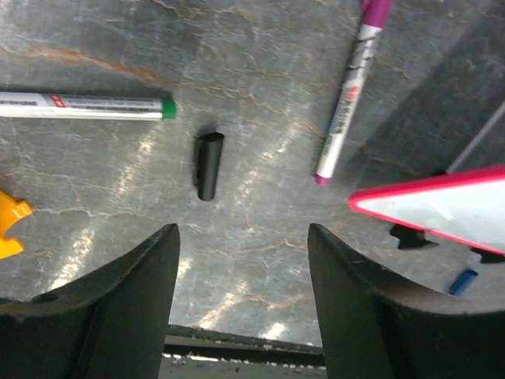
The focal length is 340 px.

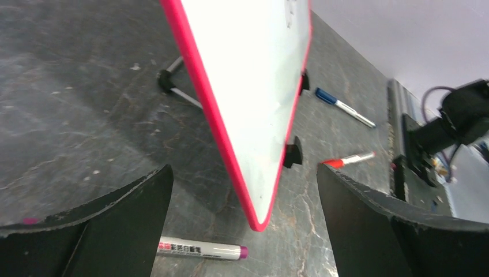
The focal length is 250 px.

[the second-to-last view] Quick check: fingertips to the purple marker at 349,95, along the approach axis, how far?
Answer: 85 mm
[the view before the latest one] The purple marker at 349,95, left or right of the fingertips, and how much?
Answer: right: 61 mm
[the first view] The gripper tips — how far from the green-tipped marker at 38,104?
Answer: 103 mm
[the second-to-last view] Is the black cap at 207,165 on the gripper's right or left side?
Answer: left
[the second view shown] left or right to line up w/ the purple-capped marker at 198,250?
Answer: left
